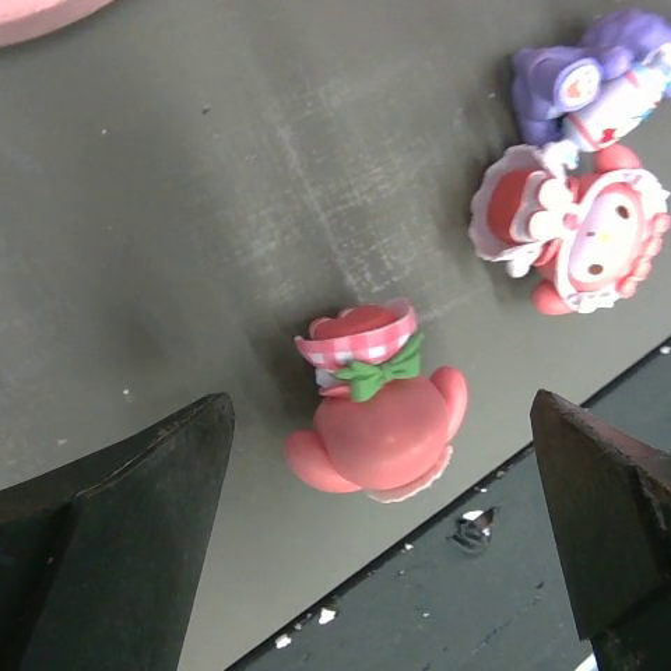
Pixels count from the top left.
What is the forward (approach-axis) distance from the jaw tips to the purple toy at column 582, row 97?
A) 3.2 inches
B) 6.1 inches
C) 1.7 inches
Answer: A) 3.2 inches
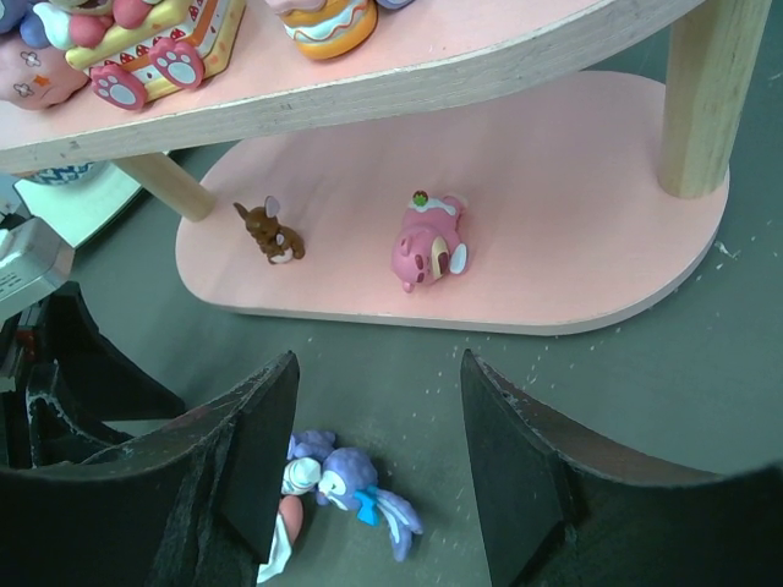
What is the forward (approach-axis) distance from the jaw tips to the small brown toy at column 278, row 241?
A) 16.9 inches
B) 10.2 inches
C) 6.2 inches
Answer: C) 6.2 inches
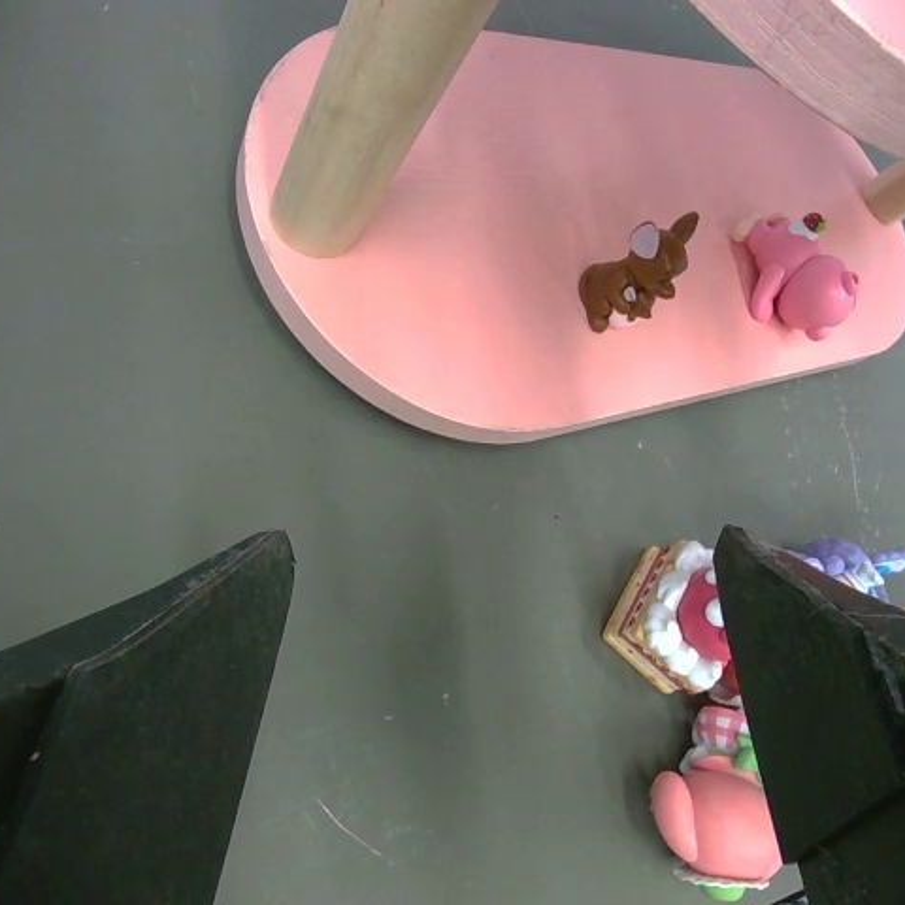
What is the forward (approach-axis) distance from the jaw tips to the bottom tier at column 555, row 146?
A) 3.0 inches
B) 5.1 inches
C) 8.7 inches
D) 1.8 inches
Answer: C) 8.7 inches
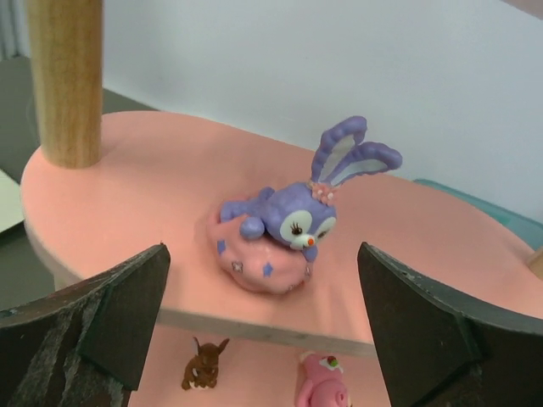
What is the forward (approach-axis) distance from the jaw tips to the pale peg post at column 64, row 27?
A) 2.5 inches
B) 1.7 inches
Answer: A) 2.5 inches
